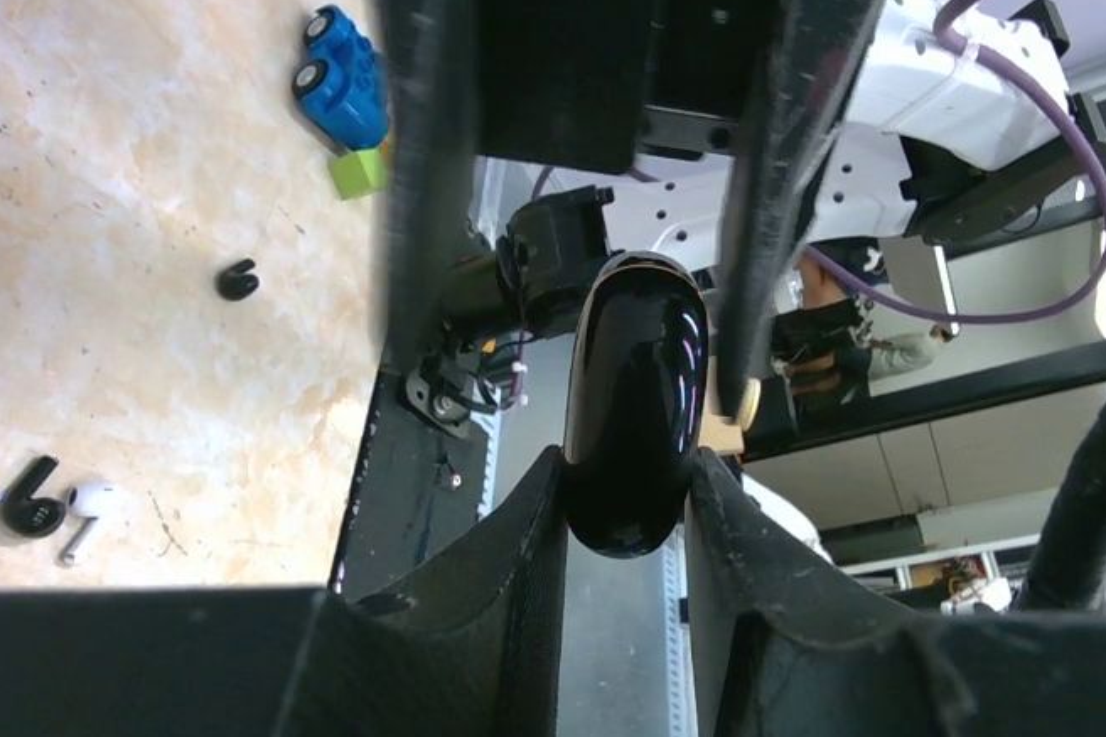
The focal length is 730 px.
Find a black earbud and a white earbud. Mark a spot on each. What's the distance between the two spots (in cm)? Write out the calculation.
Black earbud: at (34, 516), depth ≈ 25.9 cm
White earbud: at (93, 500), depth ≈ 27.7 cm
Gap in the image plane ≈ 0.9 cm
Depth gap = 27.7 − 25.9 = 1.8 cm
Distance = √(gap in the image plane² + depth gap²) = √(0.9² + 1.8²) = 2.0 cm
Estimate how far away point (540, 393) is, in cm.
66.7
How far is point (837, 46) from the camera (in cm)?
12.7
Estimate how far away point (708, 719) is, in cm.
9.9
